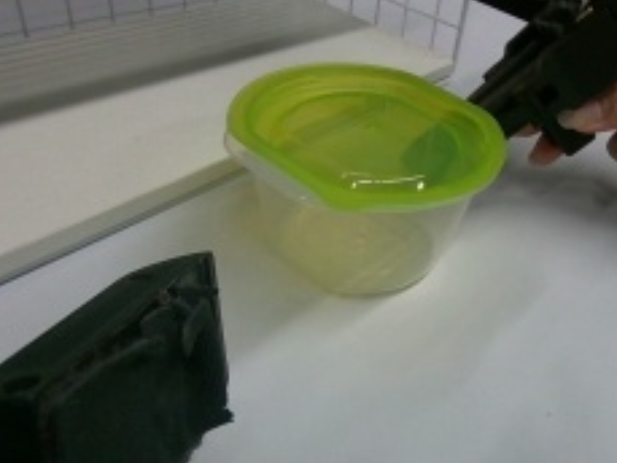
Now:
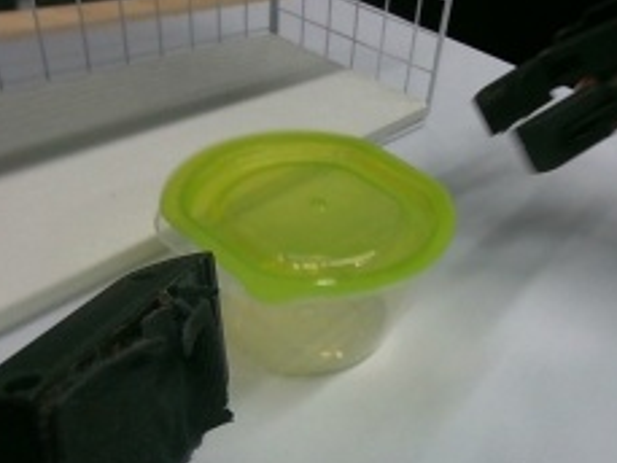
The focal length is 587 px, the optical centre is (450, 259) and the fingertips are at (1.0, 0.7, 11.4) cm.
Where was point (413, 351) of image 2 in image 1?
[456, 285]
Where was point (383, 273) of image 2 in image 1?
[439, 190]
